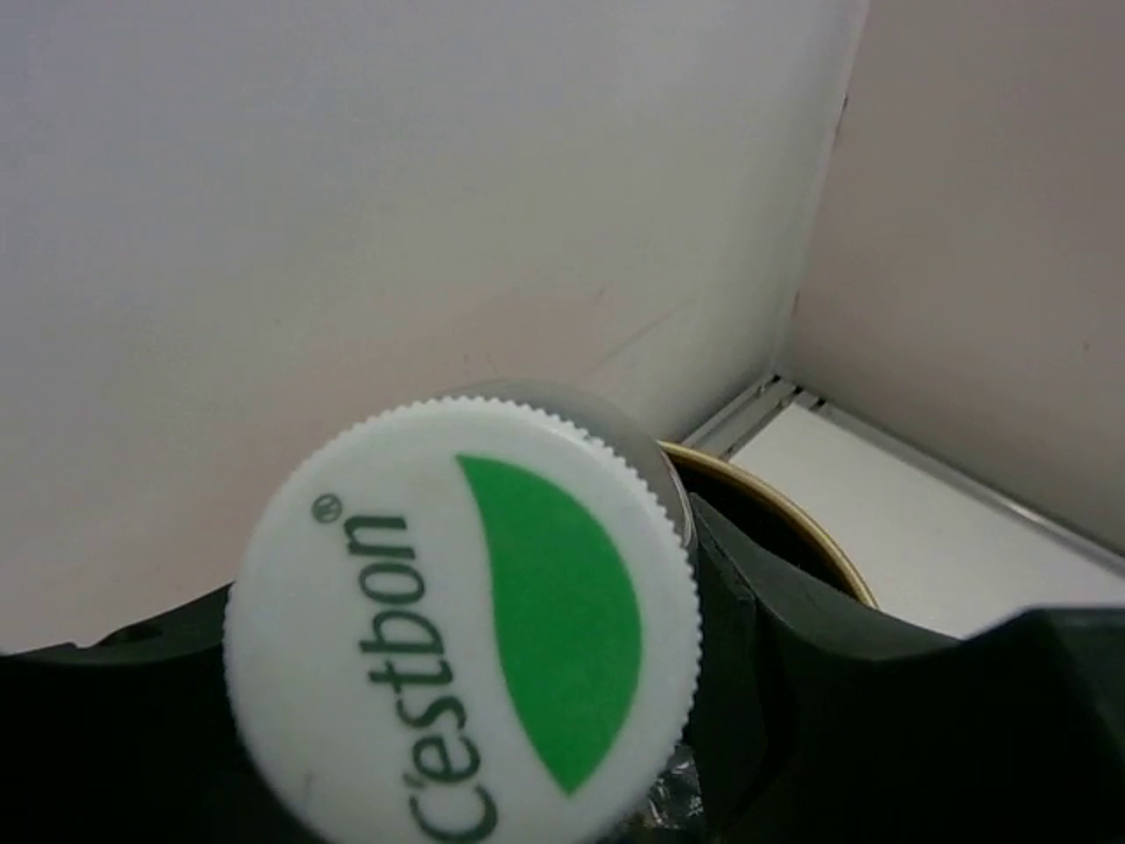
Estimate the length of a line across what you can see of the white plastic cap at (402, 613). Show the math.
Actual span ≈ 4.6 cm
Endpoints: (227, 613), (698, 613)
Span in the image = 698 − 227 = 471 px
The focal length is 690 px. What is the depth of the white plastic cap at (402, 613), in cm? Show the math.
Distance = focal length × actual span / span in the image = 690 × 4.6 / 471 = 6.7 cm
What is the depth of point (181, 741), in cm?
6.0
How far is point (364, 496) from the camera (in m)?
0.066
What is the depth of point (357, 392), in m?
0.392
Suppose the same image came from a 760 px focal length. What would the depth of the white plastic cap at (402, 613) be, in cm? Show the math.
Distance = focal length × actual span / span in the image = 760 × 4.6 / 471 = 7.4 cm
